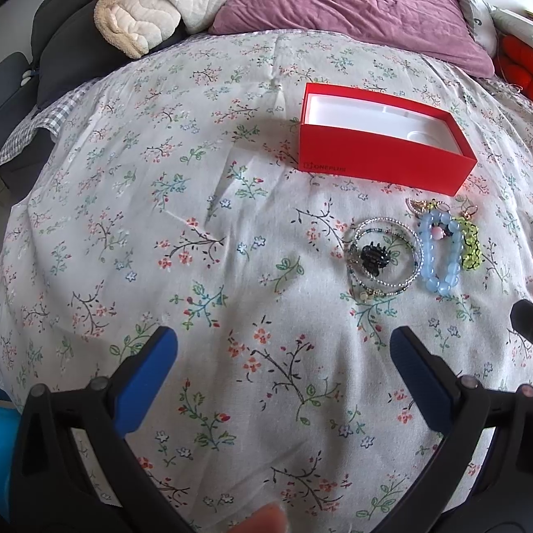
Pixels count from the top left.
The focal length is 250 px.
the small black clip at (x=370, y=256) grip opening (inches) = 0.9
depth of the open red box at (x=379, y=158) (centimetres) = 20.9
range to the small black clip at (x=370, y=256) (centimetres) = 18.9
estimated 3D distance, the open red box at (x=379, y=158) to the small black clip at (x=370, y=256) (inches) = 3.8
